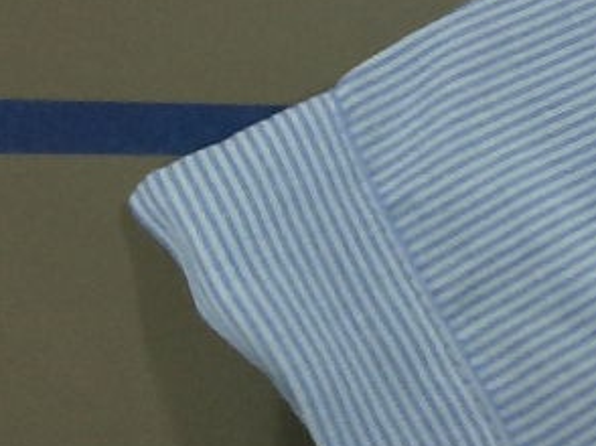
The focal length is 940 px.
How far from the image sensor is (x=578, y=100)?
0.590 feet

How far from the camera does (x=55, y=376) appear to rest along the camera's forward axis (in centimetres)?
17.2

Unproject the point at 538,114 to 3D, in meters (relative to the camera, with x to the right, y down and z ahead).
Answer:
(0.046, -0.021, 0.179)

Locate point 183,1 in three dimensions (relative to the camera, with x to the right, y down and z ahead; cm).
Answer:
(-2.2, -4.2, 17.7)

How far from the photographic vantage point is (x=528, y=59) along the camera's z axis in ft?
0.589

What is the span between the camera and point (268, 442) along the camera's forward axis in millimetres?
175

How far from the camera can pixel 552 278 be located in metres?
0.174

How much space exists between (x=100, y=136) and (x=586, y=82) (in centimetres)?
9.4

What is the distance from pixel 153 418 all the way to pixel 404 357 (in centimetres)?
4.6

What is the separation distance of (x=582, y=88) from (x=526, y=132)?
0.015m

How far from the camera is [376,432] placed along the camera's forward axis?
6.40 inches

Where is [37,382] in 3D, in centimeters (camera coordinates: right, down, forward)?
(-4.5, 2.8, 17.1)

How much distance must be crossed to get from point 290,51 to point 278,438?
0.072m

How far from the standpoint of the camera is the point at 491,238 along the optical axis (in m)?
0.174

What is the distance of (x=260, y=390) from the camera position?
17.5 centimetres

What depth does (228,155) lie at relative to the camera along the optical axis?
0.170 m

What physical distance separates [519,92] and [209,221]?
0.064 meters

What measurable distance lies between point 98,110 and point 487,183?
0.073 meters
